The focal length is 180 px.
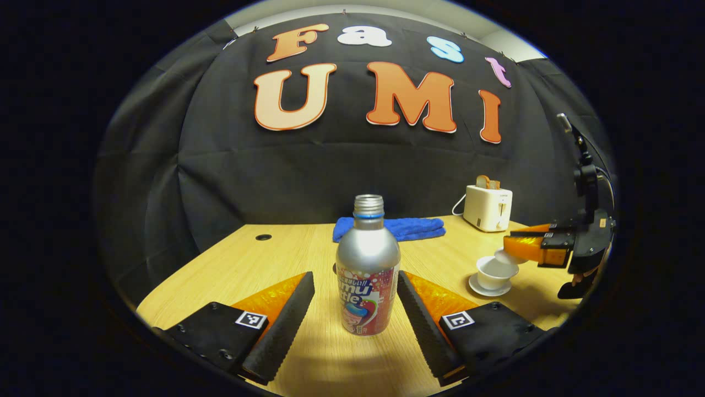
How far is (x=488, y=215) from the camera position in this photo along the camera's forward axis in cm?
44.6

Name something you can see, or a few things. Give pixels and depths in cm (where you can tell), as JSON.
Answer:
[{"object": "white saucer", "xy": [491, 292]}, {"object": "wooden table", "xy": [308, 248], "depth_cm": 42.7}, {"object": "lid", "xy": [504, 256]}]

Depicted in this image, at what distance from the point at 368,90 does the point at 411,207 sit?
50.6cm

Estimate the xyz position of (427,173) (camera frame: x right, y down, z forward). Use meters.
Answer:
(0.275, -0.113, 0.590)

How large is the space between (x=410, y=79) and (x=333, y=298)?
775 mm

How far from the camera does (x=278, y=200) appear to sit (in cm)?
56.4

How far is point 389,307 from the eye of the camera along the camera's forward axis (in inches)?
5.77

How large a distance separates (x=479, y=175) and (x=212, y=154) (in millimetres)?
981

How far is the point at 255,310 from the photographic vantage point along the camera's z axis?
0.077 metres

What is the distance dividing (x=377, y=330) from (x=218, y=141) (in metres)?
0.727

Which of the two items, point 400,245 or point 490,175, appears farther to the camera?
point 490,175

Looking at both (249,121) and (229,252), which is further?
(249,121)

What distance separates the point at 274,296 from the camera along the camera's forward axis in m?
0.098

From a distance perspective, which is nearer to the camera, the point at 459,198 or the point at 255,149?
the point at 255,149

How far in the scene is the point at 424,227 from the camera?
18.58 inches

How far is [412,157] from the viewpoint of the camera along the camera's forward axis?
22.41 inches

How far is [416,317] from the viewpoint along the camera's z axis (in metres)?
0.086

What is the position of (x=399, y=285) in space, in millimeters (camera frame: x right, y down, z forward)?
(42, 85, 137)
